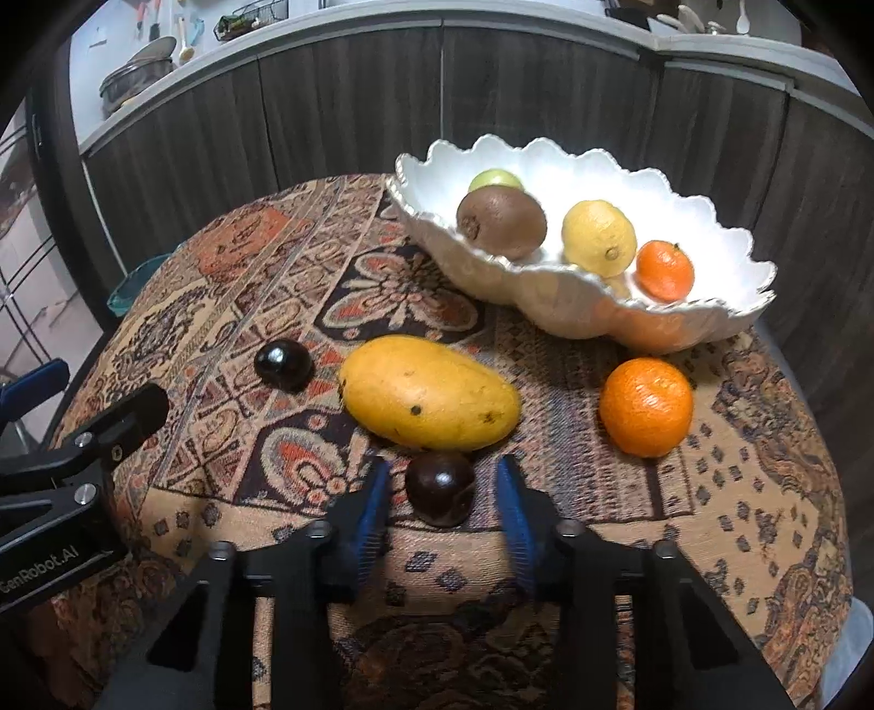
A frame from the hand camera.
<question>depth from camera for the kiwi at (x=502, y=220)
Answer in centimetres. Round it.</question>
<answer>Approximately 19 cm.</answer>
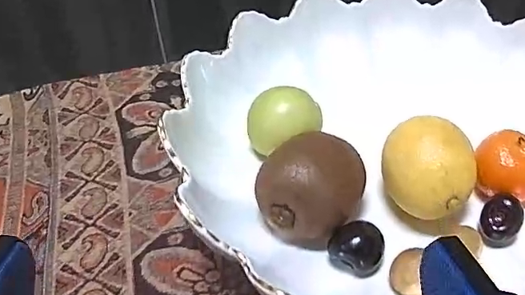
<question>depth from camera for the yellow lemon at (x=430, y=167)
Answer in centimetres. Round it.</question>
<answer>Approximately 24 cm.</answer>
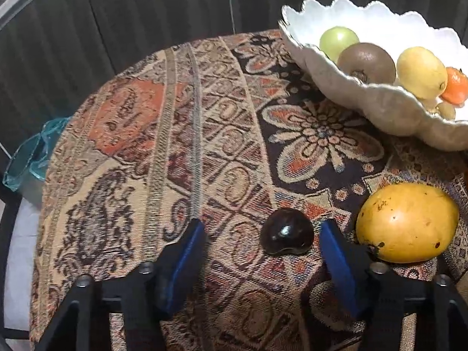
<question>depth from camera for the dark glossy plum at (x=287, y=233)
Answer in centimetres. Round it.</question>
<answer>Approximately 11 cm.</answer>
